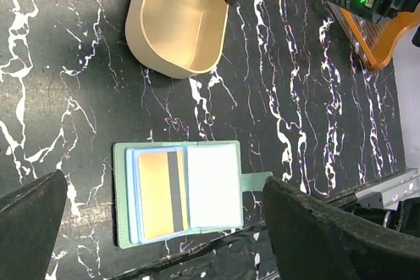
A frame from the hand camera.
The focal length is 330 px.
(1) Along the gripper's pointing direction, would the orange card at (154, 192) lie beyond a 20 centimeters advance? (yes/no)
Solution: no
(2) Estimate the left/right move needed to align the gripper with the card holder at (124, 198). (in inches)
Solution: 1.6 inches to the left
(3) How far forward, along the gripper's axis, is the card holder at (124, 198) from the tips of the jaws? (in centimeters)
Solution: about 8.6 centimeters
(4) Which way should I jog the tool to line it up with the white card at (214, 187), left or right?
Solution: right
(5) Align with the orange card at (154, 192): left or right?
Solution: left
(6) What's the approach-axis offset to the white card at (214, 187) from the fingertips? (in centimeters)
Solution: about 12.3 centimeters
